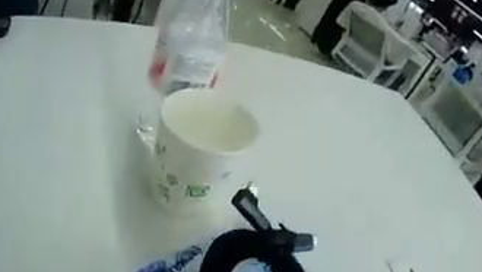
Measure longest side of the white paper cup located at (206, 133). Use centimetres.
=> 9.7 cm
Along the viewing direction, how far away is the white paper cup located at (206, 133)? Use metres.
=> 0.209 m
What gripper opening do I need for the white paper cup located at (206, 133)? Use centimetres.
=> 6.4 cm
